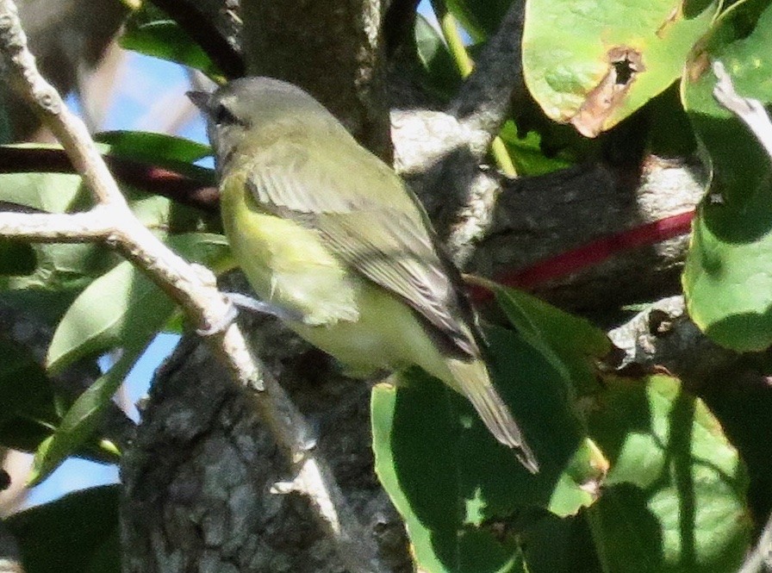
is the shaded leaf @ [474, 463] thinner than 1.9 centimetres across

no

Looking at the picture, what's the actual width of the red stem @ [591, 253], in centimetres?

about 0.5 centimetres

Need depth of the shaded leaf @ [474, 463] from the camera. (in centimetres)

about 41.9 centimetres

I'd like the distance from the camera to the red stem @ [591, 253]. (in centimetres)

about 46.8 centimetres

